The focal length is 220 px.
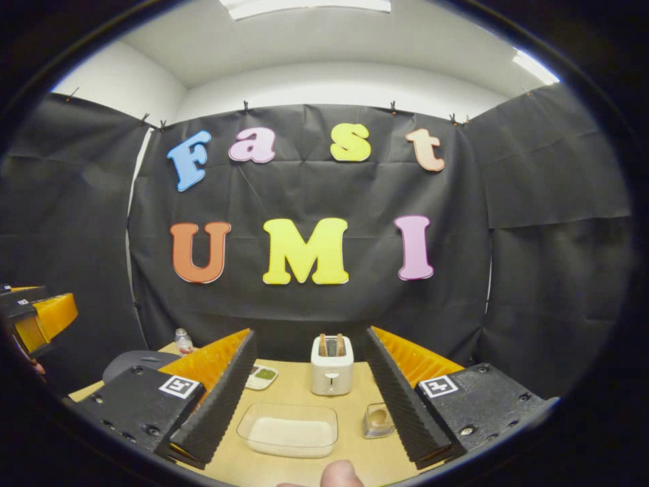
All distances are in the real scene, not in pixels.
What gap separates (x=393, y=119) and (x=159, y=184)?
1.355m

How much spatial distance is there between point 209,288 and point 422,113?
170.5cm

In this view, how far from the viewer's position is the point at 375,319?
0.884 m

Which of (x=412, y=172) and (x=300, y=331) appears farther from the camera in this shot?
(x=412, y=172)

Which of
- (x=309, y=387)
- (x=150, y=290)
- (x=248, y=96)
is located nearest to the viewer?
(x=309, y=387)

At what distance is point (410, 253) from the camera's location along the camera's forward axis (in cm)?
92.4

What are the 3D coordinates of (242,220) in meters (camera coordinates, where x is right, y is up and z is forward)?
(-0.363, 0.119, 0.915)

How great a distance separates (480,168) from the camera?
96.7 cm

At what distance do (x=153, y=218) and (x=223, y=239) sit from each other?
40.0cm

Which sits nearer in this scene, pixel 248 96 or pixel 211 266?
pixel 211 266

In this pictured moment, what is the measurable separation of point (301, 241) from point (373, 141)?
711mm

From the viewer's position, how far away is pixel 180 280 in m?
0.848

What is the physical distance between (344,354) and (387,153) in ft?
3.404

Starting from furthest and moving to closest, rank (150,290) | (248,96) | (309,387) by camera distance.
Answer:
1. (248,96)
2. (150,290)
3. (309,387)

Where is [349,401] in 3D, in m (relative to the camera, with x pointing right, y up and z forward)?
(0.092, -0.550, 0.499)

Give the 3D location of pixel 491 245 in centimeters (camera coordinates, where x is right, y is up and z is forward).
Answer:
(91.0, -0.4, 91.8)

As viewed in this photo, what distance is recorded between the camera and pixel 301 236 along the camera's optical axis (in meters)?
0.940

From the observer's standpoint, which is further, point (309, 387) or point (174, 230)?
point (174, 230)

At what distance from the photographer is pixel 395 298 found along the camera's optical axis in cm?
89.8

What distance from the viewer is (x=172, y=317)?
81.2cm

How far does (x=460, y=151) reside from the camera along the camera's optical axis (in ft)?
3.304

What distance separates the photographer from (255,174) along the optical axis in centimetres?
94.2

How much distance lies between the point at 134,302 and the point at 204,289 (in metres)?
0.439
